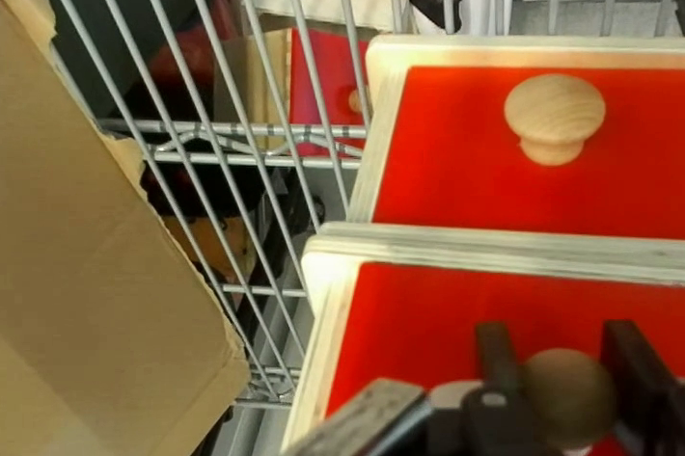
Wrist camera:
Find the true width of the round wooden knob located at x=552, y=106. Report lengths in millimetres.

about 31 millimetres

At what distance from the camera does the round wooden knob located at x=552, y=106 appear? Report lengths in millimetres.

about 237 millimetres

